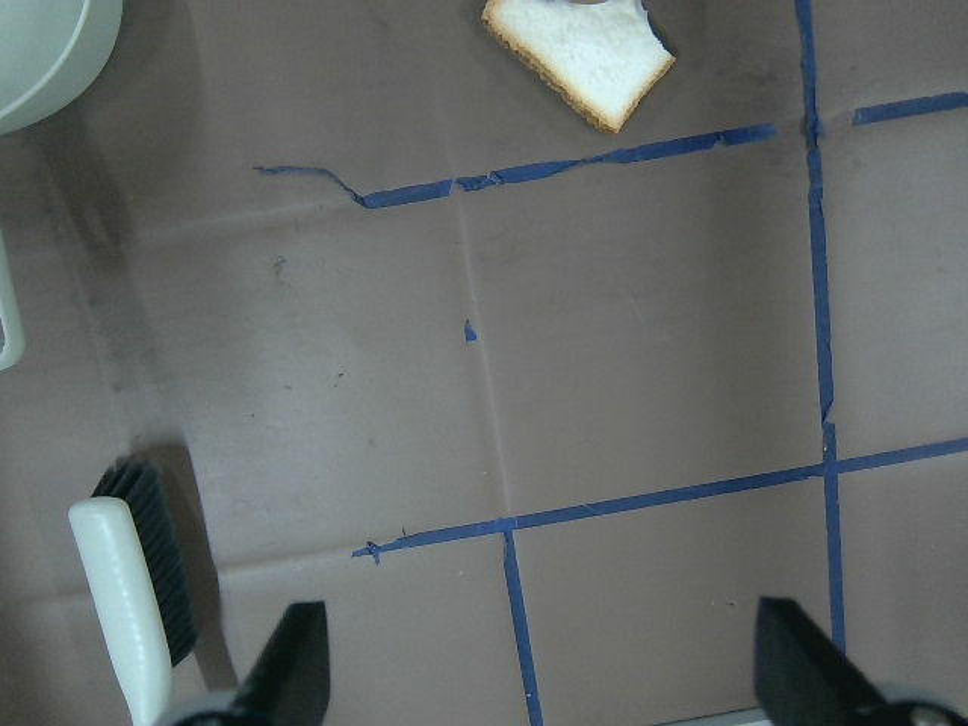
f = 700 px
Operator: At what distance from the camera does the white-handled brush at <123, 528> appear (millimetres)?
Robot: 438 mm or so.
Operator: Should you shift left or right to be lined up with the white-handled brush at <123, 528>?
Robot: That's left.
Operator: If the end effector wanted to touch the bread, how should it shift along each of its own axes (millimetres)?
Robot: 55 mm to the right, 214 mm up and 291 mm forward to reach the bread.
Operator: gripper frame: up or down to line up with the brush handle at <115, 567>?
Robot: In the gripper's frame, the vertical direction toward the brush handle at <115, 567> is down.
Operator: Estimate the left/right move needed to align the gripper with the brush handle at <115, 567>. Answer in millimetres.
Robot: Should be 246 mm to the left.
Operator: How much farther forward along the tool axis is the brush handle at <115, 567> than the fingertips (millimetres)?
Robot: Still 270 mm.
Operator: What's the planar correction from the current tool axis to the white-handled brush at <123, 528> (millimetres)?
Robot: The sideways and vertical offset from the gripper's axis to the white-handled brush at <123, 528> is 240 mm to the left and 76 mm down.
